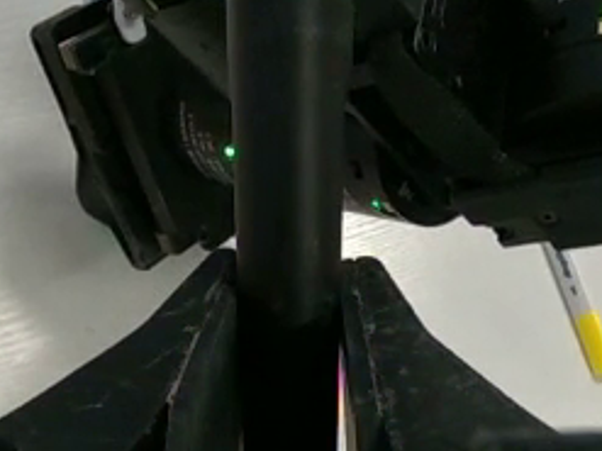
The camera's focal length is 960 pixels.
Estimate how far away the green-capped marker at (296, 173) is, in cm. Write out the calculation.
True span ≈ 1.4 cm
Edges: (235, 173), (342, 173)
Span in the image = 342 - 235 = 107 px
Distance = focal length * true span / span in the image = 960 * 1.4 / 107 = 12.6 cm
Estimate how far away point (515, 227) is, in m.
0.249
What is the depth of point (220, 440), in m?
0.078
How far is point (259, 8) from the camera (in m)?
0.118
